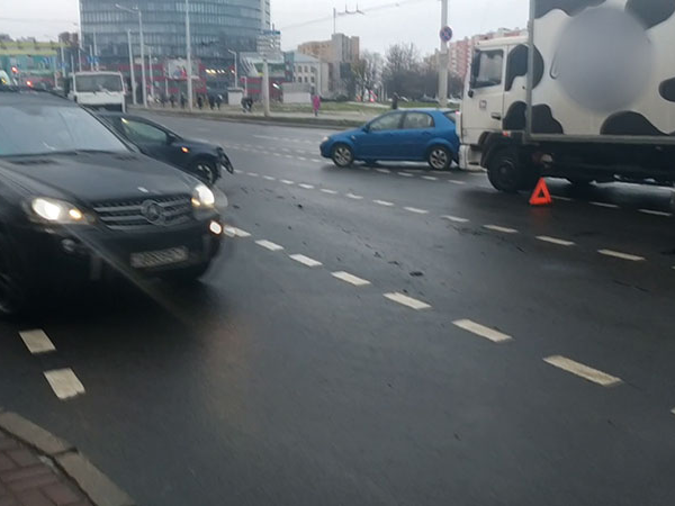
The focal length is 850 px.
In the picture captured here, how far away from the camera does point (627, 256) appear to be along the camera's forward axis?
31.1 ft

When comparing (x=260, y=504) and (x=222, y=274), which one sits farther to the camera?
(x=222, y=274)

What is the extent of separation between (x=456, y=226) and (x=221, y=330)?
19.1 feet

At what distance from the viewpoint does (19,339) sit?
6.19 metres

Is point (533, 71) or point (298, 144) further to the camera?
point (298, 144)

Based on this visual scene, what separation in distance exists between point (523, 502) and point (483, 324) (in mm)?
2976

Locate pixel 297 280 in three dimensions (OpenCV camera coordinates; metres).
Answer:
(-0.39, 0.27, 8.27)

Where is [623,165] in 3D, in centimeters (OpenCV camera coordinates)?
(462, -141, 1373)

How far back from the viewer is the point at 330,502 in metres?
3.82

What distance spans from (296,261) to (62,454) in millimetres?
5254

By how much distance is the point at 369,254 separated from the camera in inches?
378

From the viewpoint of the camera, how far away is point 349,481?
401 centimetres

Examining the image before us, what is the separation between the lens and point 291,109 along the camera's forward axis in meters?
65.6

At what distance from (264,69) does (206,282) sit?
41634mm

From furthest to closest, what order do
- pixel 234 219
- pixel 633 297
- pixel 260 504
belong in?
pixel 234 219, pixel 633 297, pixel 260 504

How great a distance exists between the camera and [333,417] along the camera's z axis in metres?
4.79

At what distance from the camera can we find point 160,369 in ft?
18.3

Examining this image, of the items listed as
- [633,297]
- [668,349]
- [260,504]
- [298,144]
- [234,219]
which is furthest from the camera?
[298,144]

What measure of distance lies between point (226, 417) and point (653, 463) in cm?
227

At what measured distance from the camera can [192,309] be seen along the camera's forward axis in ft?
23.2

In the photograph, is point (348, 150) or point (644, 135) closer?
point (644, 135)

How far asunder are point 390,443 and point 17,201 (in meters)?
3.59

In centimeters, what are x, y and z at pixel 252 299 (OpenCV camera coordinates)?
(-75, 41, 747)
